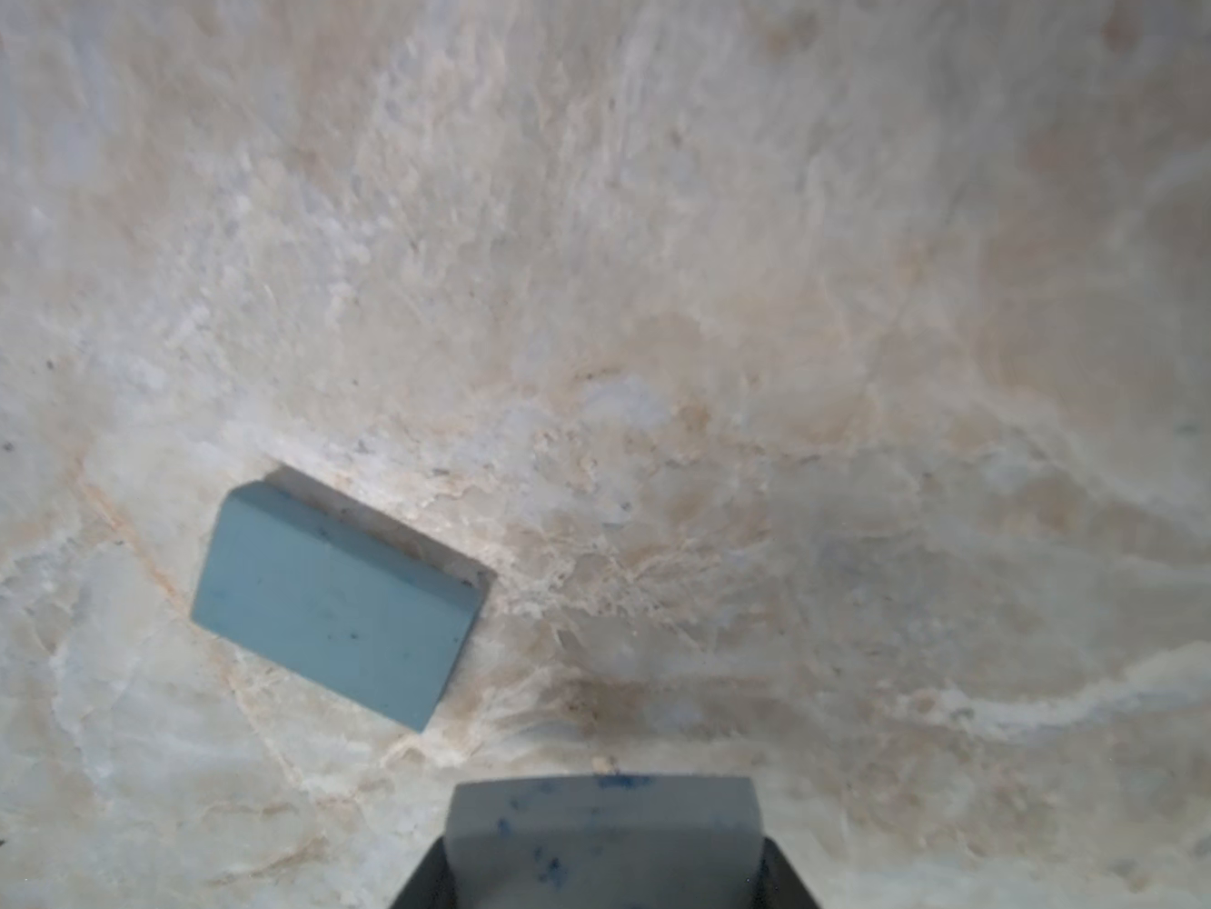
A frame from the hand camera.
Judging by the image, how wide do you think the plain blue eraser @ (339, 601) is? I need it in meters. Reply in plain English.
To fit around the plain blue eraser @ (339, 601), the fingers should spread 0.026 m.
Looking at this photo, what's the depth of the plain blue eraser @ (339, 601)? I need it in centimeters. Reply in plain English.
Seen from the camera, the plain blue eraser @ (339, 601) lies at a depth of 10.1 cm.
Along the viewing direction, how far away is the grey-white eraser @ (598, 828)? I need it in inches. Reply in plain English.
Along the camera's viewing axis, the grey-white eraser @ (598, 828) is 3.2 in out.
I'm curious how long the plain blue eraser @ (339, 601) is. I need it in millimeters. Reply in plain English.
A ruler laid along the plain blue eraser @ (339, 601) would read about 43 mm.
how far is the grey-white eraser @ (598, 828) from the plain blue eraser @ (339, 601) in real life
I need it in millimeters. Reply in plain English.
In the real scene, the plain blue eraser @ (339, 601) and the grey-white eraser @ (598, 828) are separated by 54 mm, point to point.
